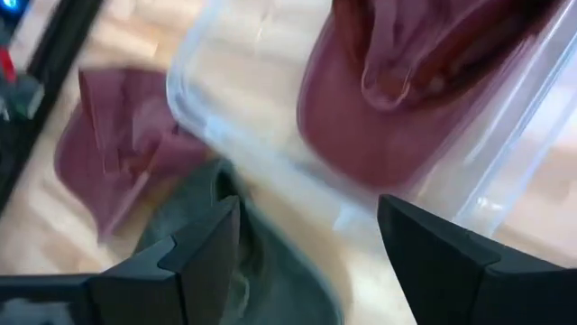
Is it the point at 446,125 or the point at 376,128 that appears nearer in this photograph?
the point at 446,125

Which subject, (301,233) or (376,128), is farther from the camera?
(301,233)

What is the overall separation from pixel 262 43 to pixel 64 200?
1.142 ft

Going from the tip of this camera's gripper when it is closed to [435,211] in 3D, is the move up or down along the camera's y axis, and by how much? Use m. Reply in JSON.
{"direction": "down", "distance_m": 0.024}

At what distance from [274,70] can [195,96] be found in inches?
6.65

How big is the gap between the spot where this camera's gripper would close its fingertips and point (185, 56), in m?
0.129

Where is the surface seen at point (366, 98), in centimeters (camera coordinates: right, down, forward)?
(6.3, -4.9, 22.9)

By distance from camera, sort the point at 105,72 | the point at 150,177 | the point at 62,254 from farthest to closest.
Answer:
the point at 62,254, the point at 105,72, the point at 150,177

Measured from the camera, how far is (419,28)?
0.668ft

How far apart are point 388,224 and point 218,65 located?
0.313 metres

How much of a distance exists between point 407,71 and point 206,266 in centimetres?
20.0

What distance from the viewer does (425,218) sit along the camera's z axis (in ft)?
0.279

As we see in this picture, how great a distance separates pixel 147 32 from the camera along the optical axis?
0.408 m

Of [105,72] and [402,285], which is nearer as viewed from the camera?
[402,285]

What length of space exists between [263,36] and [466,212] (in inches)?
10.82

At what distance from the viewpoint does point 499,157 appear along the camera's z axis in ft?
0.783

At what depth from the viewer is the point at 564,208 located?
0.218m

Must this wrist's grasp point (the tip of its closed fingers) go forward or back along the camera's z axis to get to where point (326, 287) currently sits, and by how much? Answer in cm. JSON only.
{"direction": "forward", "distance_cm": 13.8}

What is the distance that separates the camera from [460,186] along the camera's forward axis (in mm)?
244

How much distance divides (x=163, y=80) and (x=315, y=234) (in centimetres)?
26.4

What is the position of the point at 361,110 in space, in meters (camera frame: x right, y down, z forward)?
(0.059, -0.040, 0.231)

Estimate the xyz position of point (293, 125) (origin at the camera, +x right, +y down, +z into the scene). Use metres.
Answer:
(0.008, -0.038, 0.307)

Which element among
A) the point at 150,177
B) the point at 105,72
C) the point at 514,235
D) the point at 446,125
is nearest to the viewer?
the point at 446,125

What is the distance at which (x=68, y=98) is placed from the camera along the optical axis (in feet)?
1.451

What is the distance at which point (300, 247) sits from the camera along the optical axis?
0.924ft

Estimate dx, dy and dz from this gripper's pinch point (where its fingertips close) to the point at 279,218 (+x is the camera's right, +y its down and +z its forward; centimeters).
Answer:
(-1.7, 3.9, 18.5)

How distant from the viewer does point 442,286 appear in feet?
0.232
